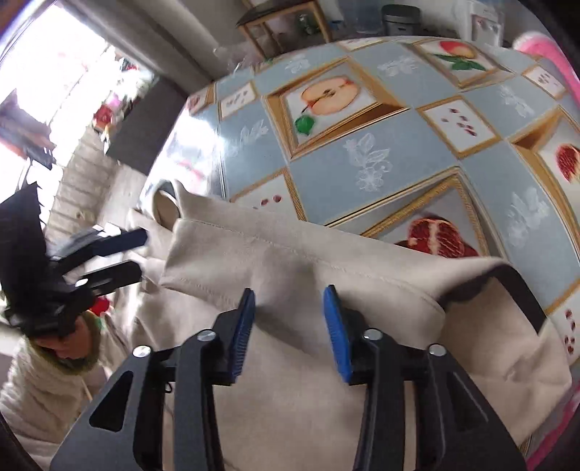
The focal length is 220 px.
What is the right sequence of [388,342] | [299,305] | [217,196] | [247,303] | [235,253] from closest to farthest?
[388,342] → [247,303] → [299,305] → [235,253] → [217,196]

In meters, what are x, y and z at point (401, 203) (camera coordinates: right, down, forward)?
(0.088, -0.028, 0.156)

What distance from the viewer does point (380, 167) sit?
0.171 metres

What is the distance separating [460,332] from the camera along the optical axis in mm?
105

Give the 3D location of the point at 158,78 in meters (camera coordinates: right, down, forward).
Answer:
(-0.761, -0.954, 0.889)

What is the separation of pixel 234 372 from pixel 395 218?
14.8 centimetres

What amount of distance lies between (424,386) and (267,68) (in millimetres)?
413

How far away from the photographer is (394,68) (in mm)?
188

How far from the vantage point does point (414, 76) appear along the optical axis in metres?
0.174

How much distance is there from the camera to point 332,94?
214 mm

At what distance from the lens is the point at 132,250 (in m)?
0.258

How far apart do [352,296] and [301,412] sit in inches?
3.74

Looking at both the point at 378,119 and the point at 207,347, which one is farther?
the point at 378,119

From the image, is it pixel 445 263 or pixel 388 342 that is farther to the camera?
pixel 445 263

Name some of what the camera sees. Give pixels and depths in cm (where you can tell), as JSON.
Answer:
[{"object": "table", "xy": [381, 170], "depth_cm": 17.0}, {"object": "cream sleeve", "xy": [47, 391]}, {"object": "wooden stool", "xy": [279, 8]}]

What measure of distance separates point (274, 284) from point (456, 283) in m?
0.119

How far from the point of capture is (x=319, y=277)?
139 millimetres

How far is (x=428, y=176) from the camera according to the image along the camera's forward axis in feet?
0.493
